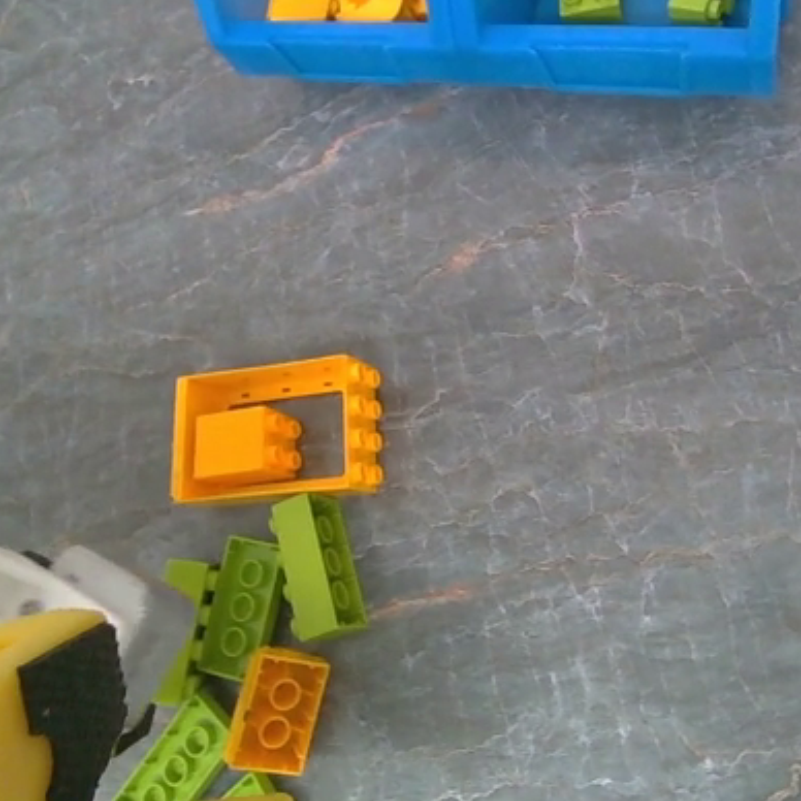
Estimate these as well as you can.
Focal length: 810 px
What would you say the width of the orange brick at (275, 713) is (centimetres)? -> roughly 3.5 cm
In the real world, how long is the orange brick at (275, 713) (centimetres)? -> roughly 5.3 cm
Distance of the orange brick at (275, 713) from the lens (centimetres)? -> roughly 35.5 cm
